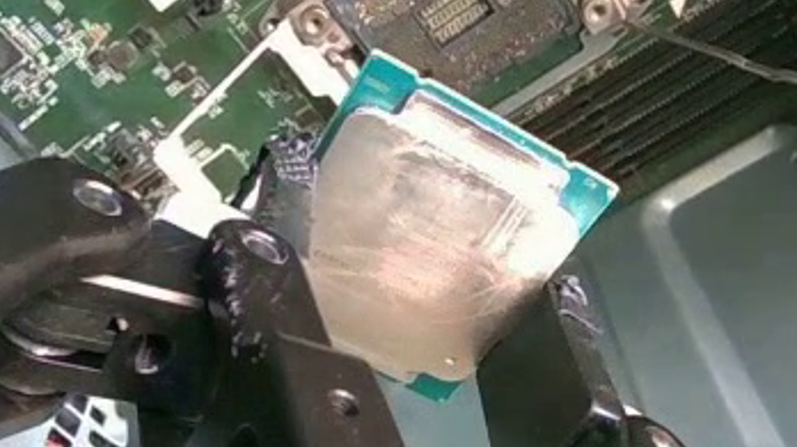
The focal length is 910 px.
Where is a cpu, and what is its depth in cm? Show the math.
Pixel: (417, 234)
Edges: (311, 169), (527, 294)
Size in the image = √((527 − 311)² + (294 − 169)²) = 250 px
Actual size ≈ 4.0 cm
Distance = focal length × actual size / size in the image = 910 × 4.0 / 250 = 14.6 cm
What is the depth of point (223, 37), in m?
0.278
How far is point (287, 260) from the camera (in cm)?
11.5
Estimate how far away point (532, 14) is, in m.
0.270
